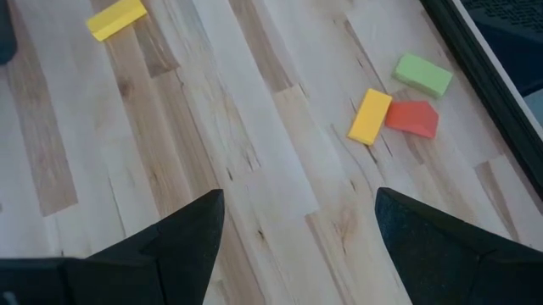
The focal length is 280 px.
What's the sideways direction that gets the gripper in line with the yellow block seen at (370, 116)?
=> right
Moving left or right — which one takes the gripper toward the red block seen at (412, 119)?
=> right
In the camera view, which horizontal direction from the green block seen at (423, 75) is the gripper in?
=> left
